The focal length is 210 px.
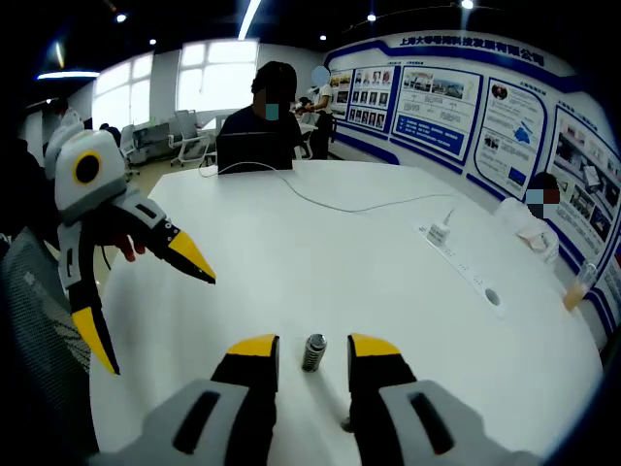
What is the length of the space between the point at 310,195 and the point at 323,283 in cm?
25.7

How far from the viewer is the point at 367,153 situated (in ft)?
9.92

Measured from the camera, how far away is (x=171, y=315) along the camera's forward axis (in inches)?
6.96

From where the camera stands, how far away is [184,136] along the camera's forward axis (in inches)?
60.76

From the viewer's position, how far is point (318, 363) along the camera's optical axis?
0.507 ft

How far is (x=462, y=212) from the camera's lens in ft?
1.82

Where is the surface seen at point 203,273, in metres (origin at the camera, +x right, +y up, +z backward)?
(-0.085, -0.025, -0.139)

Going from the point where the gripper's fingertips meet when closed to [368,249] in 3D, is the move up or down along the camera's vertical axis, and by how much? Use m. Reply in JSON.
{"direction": "up", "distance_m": 0.046}

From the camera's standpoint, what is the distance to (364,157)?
3107mm

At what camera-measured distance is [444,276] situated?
0.29 meters

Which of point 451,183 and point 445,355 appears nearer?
point 445,355

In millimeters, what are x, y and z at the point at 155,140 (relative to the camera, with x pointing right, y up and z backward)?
(-3139, 1978, -2766)

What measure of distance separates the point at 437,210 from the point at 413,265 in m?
0.31

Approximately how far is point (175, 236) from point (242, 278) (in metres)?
0.12

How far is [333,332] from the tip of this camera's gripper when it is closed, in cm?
8.2

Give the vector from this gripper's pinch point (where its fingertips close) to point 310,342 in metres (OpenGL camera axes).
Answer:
(-0.007, -0.011, -0.008)

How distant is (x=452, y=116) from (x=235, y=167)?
225.0 cm

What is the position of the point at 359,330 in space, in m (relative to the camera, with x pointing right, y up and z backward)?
(0.049, -0.098, -0.202)

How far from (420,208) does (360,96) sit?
10.691ft

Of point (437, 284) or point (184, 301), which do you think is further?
point (437, 284)

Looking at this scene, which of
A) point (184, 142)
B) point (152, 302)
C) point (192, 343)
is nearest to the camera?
point (192, 343)

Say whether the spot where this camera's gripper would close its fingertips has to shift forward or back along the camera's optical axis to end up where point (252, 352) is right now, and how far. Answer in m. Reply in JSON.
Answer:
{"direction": "back", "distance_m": 0.041}

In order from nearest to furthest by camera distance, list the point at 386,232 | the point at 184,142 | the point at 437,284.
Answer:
1. the point at 437,284
2. the point at 386,232
3. the point at 184,142

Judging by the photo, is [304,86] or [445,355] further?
[304,86]

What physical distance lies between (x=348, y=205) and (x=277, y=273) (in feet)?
0.82

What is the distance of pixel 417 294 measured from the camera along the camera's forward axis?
0.826 ft

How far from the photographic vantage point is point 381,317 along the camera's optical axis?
217 mm
